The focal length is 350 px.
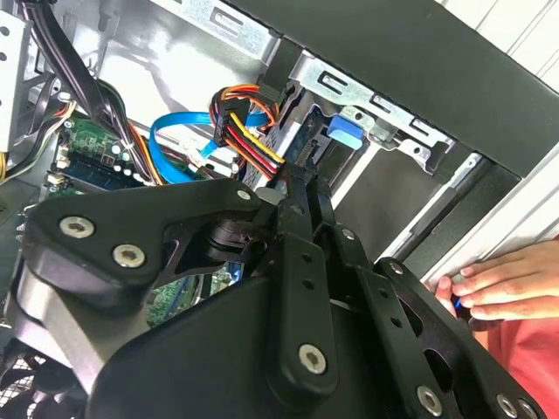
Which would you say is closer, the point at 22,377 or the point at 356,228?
the point at 356,228

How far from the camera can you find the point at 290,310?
2.86 inches

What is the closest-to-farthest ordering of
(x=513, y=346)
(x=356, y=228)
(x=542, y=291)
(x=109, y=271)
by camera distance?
(x=109, y=271) < (x=356, y=228) < (x=542, y=291) < (x=513, y=346)

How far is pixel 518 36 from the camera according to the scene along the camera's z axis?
29.2 centimetres

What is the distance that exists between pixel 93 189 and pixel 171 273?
0.254 meters

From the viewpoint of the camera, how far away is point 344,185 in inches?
7.28

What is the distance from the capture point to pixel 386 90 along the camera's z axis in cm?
13.9

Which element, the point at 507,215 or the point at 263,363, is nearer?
the point at 263,363

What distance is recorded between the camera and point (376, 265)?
0.408ft

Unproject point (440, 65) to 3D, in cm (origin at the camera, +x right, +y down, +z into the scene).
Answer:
(6.4, -5.6, 13.5)

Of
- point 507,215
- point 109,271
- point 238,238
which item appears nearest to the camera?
point 109,271

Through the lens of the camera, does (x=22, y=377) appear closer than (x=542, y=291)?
Yes

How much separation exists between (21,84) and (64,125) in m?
0.173

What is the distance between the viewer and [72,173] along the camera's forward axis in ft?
0.982

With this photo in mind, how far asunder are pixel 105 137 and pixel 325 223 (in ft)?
0.841

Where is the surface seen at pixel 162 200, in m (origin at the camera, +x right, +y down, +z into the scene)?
(-0.031, -0.002, 0.092)

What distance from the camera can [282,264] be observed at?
0.286 feet

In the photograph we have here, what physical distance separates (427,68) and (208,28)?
86 mm

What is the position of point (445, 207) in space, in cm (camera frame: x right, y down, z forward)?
(8.6, 0.0, 17.6)

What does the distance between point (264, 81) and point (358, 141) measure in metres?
0.052

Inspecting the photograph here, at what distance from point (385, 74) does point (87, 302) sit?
0.416 ft

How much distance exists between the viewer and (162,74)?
0.978ft

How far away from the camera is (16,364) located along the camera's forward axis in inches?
13.52
